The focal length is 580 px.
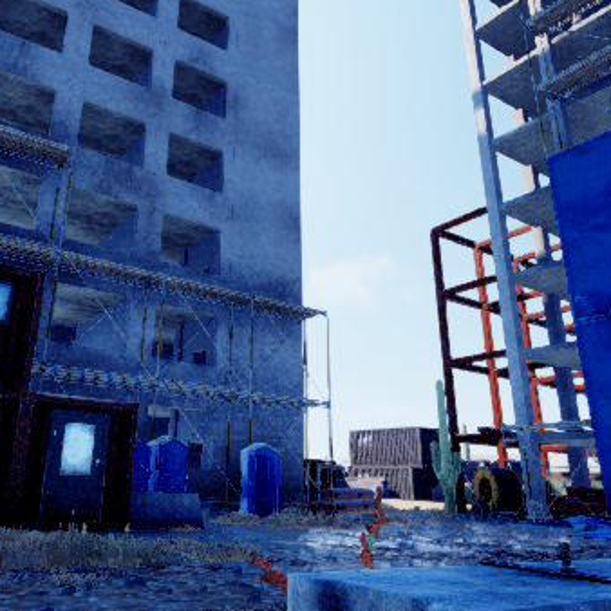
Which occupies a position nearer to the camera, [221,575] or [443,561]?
[221,575]

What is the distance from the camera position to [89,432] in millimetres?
11889

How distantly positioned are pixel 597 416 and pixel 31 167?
24270 mm

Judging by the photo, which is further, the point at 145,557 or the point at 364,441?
the point at 364,441

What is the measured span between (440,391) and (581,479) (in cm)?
795

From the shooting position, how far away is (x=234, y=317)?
24.8 m

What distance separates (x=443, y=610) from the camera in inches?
51.2

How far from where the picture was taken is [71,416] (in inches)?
460

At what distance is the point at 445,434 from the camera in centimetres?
3000

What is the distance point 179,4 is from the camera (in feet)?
93.2

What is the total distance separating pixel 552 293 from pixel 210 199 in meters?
19.9

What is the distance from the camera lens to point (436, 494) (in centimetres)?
4059

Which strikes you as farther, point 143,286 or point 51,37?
point 51,37

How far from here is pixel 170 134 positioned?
25037mm

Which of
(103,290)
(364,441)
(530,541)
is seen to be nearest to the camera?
(530,541)

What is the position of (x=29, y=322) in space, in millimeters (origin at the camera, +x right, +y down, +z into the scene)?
(-5890, 365, 11514)

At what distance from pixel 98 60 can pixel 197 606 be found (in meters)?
27.4

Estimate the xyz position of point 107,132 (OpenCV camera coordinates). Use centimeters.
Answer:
(-931, -806, 2541)

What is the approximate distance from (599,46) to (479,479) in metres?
23.5

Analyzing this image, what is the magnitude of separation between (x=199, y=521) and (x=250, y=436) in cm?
836

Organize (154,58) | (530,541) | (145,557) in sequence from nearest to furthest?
(145,557) < (530,541) < (154,58)

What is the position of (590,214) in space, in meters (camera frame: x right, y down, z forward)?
(11.90, -4.03, 27.12)

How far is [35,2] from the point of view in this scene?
22.1 meters
